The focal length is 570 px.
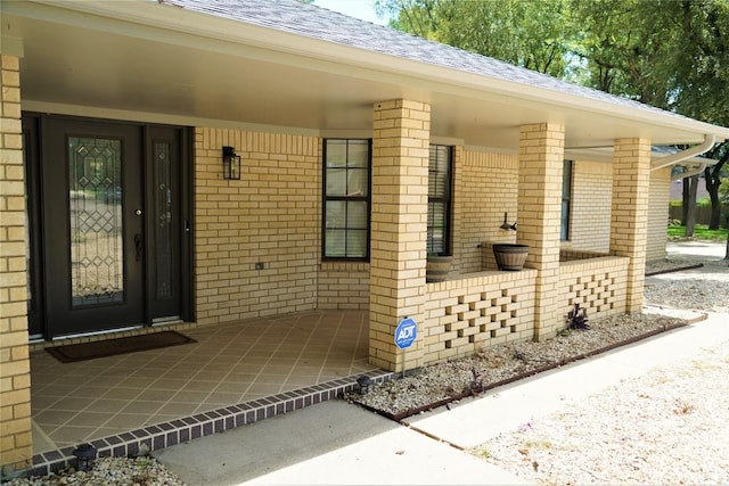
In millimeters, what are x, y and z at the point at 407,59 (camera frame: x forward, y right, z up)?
(4145, 308, 1324)

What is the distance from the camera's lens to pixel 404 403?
450cm

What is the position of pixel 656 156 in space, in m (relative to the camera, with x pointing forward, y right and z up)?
(13.08, 6.66, 1.97)

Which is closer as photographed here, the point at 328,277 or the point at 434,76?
the point at 434,76

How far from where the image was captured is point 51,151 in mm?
5711

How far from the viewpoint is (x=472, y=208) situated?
9.48 m

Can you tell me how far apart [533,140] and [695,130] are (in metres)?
2.72

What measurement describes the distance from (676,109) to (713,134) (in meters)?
7.99

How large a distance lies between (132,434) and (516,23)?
848 inches

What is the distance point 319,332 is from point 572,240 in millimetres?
7497

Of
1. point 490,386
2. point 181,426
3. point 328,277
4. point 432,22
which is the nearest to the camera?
point 181,426

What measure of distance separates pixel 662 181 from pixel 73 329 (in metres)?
14.0

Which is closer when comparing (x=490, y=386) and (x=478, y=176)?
(x=490, y=386)

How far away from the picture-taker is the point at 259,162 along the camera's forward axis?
7.13 meters

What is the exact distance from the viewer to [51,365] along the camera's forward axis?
5.07 metres

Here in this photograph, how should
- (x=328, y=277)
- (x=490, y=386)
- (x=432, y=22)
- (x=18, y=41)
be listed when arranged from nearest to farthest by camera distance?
(x=18, y=41) < (x=490, y=386) < (x=328, y=277) < (x=432, y=22)

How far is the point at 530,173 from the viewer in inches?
258

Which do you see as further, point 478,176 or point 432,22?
point 432,22

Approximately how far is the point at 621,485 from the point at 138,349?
4370 millimetres

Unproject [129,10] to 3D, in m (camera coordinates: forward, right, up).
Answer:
(2.85, -1.17, 1.15)

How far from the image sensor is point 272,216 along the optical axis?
290 inches

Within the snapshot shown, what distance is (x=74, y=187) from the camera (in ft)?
19.4

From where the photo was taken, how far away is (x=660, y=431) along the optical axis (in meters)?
4.20
